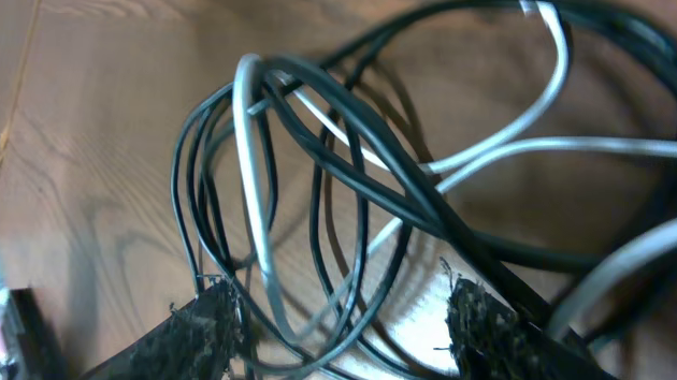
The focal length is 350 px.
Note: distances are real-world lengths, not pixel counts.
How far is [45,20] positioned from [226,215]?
0.649 metres

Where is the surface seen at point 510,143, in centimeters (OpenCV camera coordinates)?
(6.6, -1.8, 13.3)

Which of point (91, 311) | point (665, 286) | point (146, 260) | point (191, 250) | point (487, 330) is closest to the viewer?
point (487, 330)

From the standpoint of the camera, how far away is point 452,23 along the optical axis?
0.152 m

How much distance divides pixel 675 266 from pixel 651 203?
0.063 feet

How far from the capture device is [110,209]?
1.132 feet

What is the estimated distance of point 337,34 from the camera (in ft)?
0.627

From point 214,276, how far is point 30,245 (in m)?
0.450

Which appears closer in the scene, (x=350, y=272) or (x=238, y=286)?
(x=350, y=272)

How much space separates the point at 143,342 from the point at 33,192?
625mm

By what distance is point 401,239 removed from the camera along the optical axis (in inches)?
6.00

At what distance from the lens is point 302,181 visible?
0.194 m

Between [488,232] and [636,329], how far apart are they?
50 millimetres

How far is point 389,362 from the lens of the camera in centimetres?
15.1

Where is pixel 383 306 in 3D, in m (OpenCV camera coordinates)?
(0.020, 0.052, 0.157)

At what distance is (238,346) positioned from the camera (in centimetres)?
21.1

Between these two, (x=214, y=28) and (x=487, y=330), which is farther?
(x=214, y=28)

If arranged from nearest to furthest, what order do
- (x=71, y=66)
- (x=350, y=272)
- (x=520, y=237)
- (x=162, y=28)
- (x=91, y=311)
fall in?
(x=520, y=237), (x=350, y=272), (x=162, y=28), (x=91, y=311), (x=71, y=66)

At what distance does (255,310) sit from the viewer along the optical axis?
20.2 centimetres

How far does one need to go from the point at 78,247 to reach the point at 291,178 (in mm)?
329

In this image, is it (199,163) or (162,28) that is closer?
(199,163)

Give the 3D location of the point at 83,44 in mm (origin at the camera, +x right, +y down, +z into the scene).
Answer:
(-343, -196, 457)

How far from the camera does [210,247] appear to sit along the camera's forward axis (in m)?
0.227
